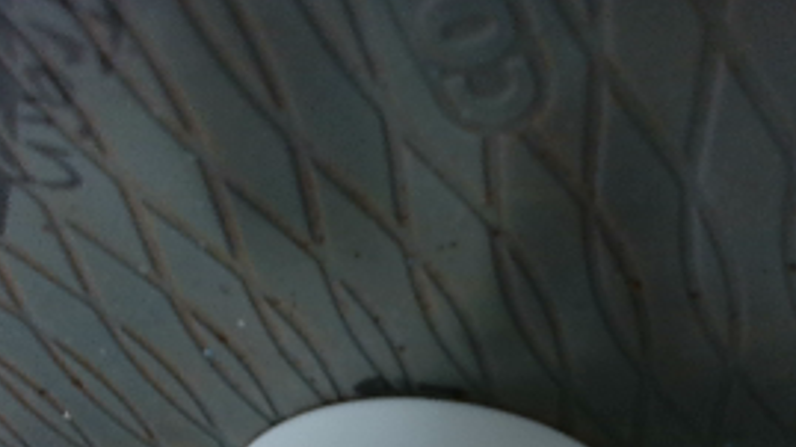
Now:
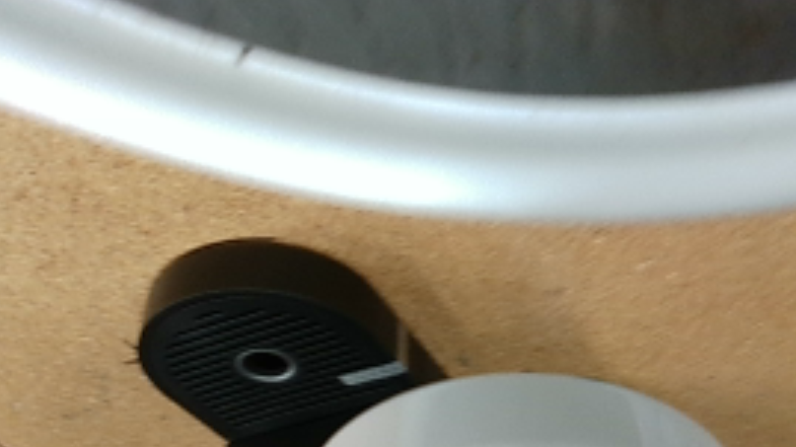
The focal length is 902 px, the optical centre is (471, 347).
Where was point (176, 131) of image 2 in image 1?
out of view
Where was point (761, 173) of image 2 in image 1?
out of view
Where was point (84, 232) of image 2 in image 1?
hidden
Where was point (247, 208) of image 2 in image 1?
hidden
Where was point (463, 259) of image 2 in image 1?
out of view
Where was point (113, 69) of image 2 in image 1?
out of view
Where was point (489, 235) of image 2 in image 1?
out of view
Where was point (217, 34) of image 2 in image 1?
out of view
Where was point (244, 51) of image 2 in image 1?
out of view
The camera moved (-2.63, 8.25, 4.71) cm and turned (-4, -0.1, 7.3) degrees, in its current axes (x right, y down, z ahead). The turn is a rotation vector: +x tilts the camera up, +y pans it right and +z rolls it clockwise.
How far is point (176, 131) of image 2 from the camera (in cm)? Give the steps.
Match in image 1: out of view, so can't triangulate
Depth ≈ 12.0 cm
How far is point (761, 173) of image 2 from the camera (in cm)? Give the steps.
Match in image 1: out of view, so can't triangulate
Depth ≈ 12.8 cm
